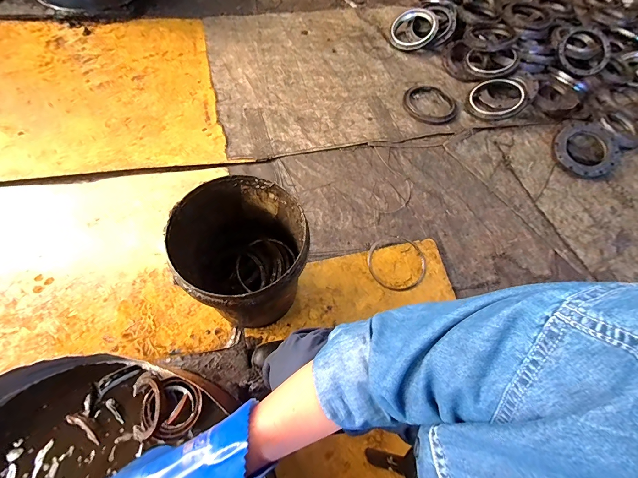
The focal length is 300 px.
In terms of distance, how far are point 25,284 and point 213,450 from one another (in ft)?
2.873

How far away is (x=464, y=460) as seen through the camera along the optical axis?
0.223 metres

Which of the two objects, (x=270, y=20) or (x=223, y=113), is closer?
(x=223, y=113)

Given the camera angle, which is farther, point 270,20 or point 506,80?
point 270,20

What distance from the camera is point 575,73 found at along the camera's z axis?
1154 mm

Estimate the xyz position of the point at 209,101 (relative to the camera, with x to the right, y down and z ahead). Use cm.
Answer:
(-42.3, -53.1, 116.0)

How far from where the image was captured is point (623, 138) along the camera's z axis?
1.119 meters

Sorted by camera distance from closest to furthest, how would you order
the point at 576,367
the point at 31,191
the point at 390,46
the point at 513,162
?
the point at 576,367
the point at 31,191
the point at 513,162
the point at 390,46

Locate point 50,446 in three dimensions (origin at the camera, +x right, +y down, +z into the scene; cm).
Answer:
(-38.7, 29.9, 43.3)

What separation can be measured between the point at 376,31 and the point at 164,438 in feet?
5.273

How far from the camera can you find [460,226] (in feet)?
3.337

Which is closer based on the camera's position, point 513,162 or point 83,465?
point 83,465

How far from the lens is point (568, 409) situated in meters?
0.162

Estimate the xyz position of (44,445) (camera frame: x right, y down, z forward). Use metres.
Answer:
(-0.396, 0.297, 0.433)

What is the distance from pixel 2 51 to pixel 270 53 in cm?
105.2

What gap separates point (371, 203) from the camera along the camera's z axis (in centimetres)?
102.0

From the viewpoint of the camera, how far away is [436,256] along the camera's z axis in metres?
0.949

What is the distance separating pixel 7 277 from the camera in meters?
0.813

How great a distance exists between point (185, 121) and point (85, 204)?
0.436 meters

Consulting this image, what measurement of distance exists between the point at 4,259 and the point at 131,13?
1.179 meters

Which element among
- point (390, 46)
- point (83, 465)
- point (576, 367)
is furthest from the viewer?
point (390, 46)

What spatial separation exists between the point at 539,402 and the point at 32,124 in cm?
152.5

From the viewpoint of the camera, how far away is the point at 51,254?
85.8 cm
